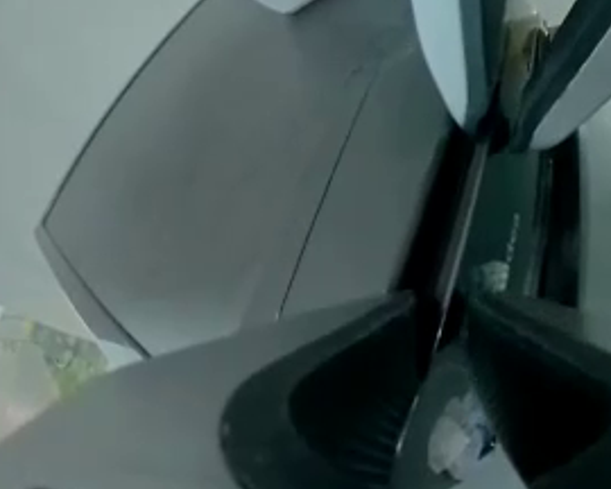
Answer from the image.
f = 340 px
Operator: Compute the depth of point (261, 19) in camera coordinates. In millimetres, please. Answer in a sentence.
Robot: In this image, the depth of point (261, 19) is roughly 266 mm.
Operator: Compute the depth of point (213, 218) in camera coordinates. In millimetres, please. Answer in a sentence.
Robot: In this image, the depth of point (213, 218) is roughly 184 mm.
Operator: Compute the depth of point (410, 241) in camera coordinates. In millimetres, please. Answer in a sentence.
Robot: In this image, the depth of point (410, 241) is roughly 121 mm.
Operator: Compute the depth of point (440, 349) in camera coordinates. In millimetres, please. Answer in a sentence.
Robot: In this image, the depth of point (440, 349) is roughly 112 mm.
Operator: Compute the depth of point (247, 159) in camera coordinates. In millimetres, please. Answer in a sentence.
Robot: In this image, the depth of point (247, 159) is roughly 180 mm.
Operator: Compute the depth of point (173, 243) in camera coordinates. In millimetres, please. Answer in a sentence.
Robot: In this image, the depth of point (173, 243) is roughly 200 mm.
